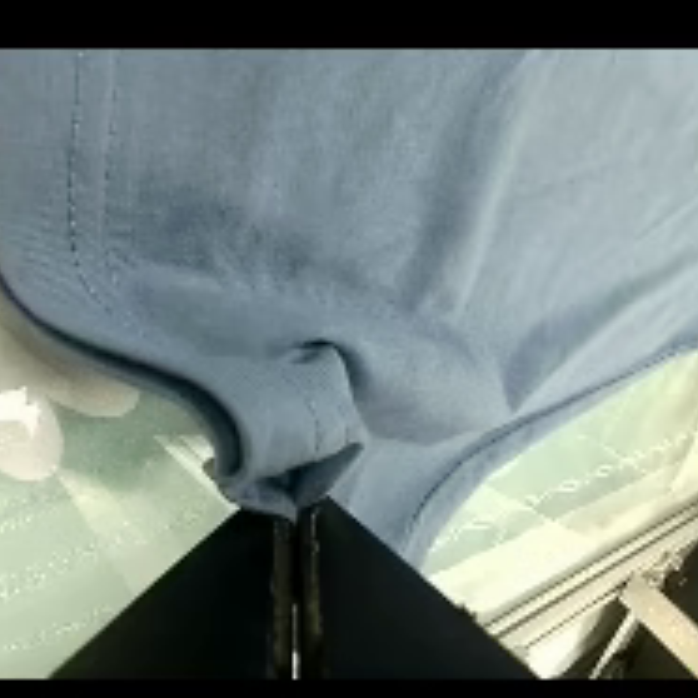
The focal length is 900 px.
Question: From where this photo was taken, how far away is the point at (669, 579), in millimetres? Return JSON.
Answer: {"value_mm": 582}

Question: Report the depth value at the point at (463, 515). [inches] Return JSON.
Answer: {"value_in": 12.6}

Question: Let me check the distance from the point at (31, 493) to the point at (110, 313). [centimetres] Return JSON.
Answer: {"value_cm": 3.9}

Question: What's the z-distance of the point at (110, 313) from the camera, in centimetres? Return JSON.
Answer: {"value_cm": 15.2}

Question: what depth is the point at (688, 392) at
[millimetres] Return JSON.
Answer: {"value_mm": 447}

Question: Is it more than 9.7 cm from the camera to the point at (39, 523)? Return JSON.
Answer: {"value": true}

